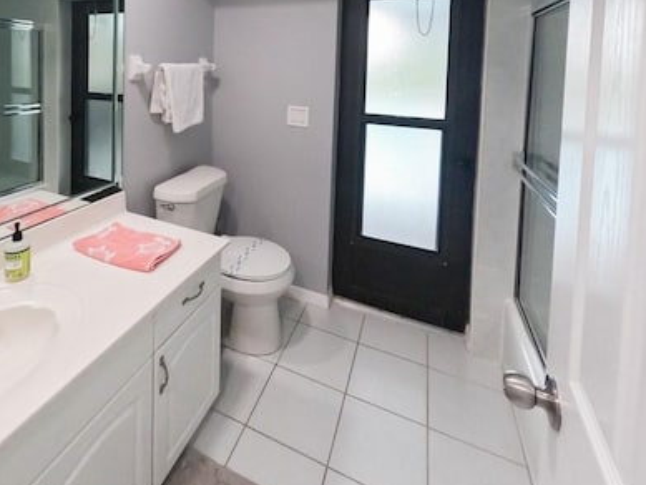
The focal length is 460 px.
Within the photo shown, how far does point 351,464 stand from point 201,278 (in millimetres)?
883

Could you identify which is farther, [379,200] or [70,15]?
[379,200]

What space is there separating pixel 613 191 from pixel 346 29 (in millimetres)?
2224

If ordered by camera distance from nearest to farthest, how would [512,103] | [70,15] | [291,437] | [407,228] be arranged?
[70,15] < [291,437] < [512,103] < [407,228]

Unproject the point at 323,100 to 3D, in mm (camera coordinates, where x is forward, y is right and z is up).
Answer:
(2510, -11, 791)

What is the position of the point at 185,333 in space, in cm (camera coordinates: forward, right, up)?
(149, -46, -30)

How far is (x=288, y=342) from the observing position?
8.12 feet

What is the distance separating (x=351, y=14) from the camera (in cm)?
245

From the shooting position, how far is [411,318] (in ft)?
9.20

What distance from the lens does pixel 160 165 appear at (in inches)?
88.4

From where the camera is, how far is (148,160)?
7.03ft

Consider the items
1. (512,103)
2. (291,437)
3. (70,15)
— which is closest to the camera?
(70,15)

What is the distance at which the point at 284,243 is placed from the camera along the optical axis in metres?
2.82

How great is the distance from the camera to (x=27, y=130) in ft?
4.79

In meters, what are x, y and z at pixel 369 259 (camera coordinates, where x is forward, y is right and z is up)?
(2.80, 0.25, -0.09)

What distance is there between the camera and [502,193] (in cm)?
235

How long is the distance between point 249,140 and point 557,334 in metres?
2.19

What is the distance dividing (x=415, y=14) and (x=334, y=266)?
1472 millimetres

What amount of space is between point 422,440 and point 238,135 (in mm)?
1838

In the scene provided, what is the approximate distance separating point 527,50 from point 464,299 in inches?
50.5

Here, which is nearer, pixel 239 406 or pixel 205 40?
pixel 239 406

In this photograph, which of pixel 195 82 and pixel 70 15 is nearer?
pixel 70 15

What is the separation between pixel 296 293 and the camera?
114 inches
